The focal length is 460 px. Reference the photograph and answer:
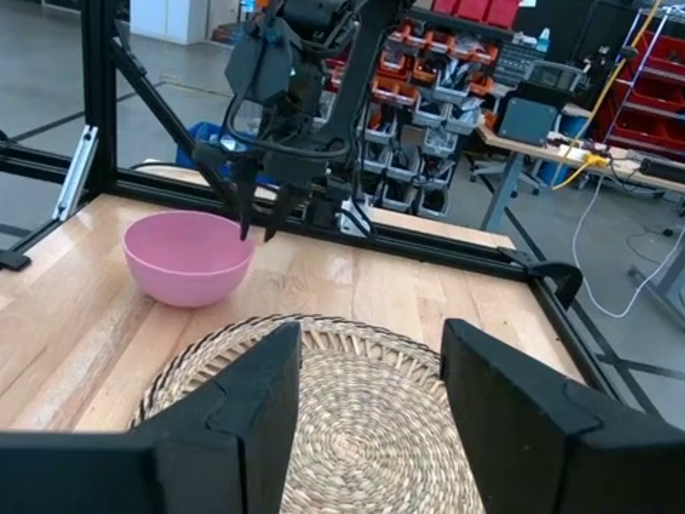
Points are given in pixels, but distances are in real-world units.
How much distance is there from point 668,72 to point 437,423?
423.5 centimetres

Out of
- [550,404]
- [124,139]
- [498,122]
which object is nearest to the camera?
[550,404]

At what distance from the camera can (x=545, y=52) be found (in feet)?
12.073

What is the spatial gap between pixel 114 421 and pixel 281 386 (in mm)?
378

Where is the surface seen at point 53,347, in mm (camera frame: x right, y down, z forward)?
(-284, 89, 438)

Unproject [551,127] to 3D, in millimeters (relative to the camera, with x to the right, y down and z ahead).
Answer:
(996, -616, 2239)

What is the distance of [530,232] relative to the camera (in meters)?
3.360

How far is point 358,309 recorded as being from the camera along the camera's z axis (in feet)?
2.010

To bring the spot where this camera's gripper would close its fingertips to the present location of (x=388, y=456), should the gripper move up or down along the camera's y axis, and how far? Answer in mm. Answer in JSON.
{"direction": "down", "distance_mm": 160}

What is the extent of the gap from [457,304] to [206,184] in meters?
0.472

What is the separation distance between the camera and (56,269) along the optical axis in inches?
21.34

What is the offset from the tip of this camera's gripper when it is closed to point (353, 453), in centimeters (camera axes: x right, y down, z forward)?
(0.3, 15.5, 30.0)

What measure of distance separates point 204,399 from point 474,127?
2309mm

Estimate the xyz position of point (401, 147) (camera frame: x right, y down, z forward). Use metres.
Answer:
(0.293, -0.544, 2.321)

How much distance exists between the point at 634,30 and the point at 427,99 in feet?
8.368

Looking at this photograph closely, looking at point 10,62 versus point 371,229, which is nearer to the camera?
point 371,229

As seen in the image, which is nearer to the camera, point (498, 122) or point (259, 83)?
point (259, 83)

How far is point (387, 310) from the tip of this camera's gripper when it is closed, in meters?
0.523

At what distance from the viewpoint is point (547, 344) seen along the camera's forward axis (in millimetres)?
638

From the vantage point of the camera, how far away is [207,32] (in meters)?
5.137

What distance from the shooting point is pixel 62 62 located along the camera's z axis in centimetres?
413.0

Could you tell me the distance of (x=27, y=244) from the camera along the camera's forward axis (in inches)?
22.22

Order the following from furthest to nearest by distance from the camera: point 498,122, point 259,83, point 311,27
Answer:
1. point 498,122
2. point 311,27
3. point 259,83

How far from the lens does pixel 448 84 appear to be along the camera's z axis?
2.134 metres

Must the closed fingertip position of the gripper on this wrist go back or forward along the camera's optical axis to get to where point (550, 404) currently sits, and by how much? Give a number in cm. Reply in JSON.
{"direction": "back", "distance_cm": 4.2}

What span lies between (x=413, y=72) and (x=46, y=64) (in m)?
3.549

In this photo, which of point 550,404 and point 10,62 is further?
point 10,62
